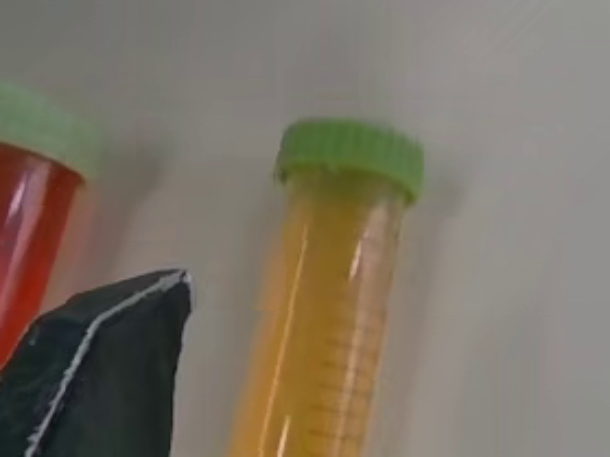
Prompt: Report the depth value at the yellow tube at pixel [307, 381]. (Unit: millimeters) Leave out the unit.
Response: 187

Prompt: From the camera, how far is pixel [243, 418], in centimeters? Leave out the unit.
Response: 19.1

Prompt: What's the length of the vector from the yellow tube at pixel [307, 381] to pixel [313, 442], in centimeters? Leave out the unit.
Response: 1.3

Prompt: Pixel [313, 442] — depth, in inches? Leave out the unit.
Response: 7.2

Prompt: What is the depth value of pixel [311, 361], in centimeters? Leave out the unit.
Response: 18.8

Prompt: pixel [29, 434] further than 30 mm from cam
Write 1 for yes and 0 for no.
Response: 1

